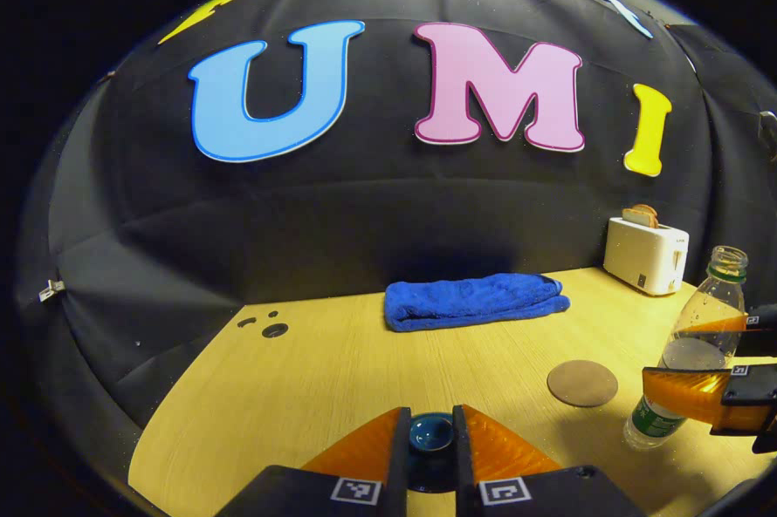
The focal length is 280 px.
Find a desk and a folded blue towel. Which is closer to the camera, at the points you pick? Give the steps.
Desk: pixel (320, 382), depth ~ 35.2 cm
Folded blue towel: pixel (475, 300), depth ~ 56.3 cm
Depths: 35.2 < 56.3
Answer: desk
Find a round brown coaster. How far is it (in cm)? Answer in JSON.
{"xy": [582, 383], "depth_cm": 30.8}
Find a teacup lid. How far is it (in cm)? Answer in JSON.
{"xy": [430, 434], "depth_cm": 11.2}
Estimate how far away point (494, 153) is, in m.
0.473
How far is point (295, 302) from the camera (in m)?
0.619
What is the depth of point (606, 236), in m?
0.632
